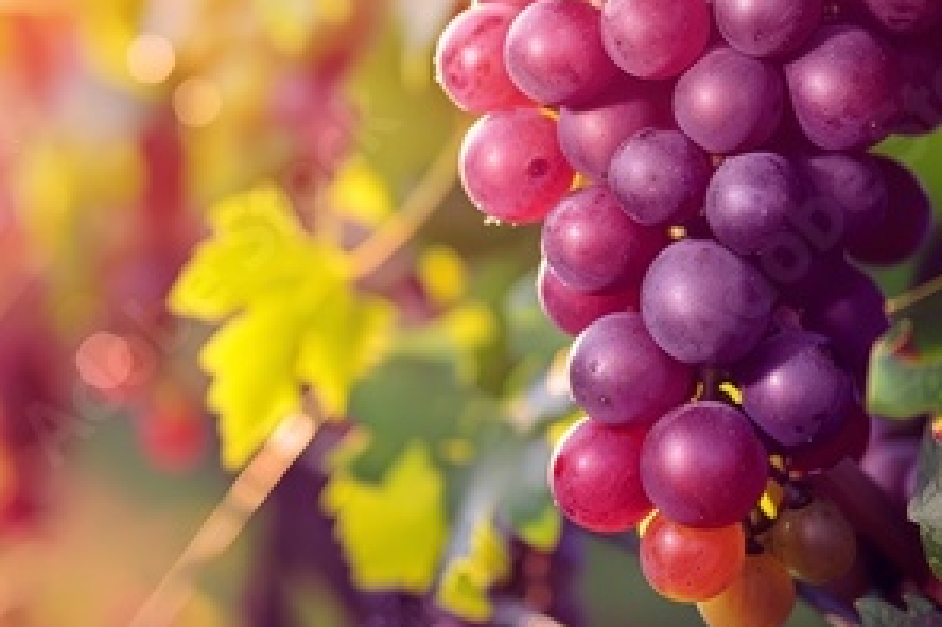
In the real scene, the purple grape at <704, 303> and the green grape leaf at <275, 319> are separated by 8.4 inches, point to point.
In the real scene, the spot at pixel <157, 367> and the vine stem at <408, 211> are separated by 7.6 inches, point to point.
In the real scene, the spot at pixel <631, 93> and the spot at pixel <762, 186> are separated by 1.0 inches, point to point.
